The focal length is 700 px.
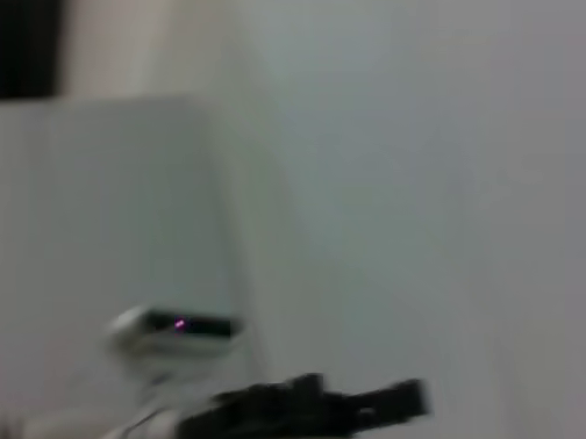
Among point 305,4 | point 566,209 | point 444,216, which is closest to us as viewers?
point 566,209

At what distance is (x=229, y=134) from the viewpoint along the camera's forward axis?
124.9 centimetres

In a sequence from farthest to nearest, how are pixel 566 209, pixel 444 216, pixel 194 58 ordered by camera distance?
pixel 194 58, pixel 444 216, pixel 566 209

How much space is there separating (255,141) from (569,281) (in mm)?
650

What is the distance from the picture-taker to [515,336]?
2.158ft

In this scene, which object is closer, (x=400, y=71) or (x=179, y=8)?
(x=400, y=71)

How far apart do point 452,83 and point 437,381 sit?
322mm

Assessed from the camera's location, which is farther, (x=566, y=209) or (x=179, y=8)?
(x=179, y=8)

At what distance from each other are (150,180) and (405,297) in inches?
34.13

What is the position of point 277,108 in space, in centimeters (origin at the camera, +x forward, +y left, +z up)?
(104.8, 2.3, 16.4)

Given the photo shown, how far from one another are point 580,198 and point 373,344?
38.5cm

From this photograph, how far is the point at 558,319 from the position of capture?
608 millimetres

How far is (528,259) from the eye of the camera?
0.630 m

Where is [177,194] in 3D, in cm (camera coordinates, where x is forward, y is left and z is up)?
(154.3, 25.4, 5.5)

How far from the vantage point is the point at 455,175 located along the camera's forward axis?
0.704 metres

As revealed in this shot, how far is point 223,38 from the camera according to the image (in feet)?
3.942

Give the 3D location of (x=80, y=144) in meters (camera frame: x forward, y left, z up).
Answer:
(1.517, 0.457, 0.161)

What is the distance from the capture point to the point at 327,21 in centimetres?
88.5

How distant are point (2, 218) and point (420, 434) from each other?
3.286ft

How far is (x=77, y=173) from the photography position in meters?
1.502

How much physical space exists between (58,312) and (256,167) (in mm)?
564

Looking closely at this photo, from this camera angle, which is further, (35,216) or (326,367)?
(35,216)

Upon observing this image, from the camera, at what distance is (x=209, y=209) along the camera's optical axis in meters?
1.542
